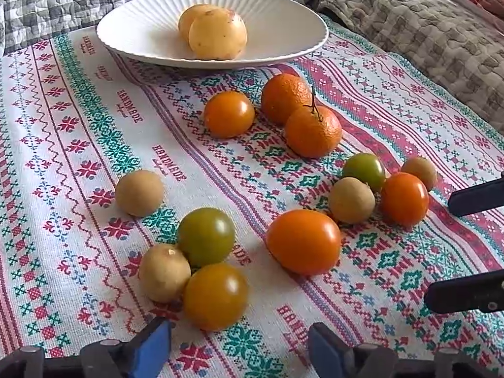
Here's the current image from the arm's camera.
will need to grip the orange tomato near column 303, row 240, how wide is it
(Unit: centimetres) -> About 3.7 cm
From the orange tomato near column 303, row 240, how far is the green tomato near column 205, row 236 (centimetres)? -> About 4.7 cm
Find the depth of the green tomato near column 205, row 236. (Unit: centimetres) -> About 17.4 cm
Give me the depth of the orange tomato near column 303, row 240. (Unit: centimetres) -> About 17.6 cm
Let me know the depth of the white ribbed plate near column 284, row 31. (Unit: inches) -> About 12.7 in
